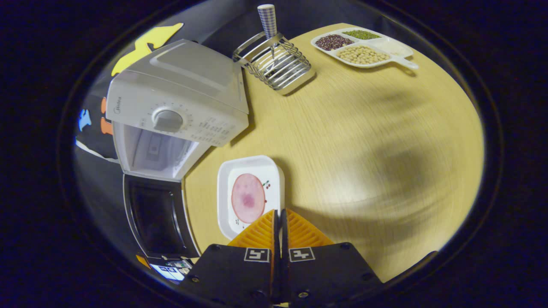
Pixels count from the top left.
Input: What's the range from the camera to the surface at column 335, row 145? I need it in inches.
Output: The depth is 5.3 inches.
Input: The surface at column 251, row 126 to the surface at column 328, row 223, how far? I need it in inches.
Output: I'd say 7.8 inches.
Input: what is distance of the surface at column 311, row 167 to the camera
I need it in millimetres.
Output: Close to 146 millimetres.
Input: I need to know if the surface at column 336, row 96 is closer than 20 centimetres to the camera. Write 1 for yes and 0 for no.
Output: 1
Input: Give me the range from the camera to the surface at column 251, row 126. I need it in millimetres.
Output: 225 millimetres from the camera.
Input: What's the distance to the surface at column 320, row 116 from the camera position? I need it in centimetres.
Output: Close to 15.0 centimetres.
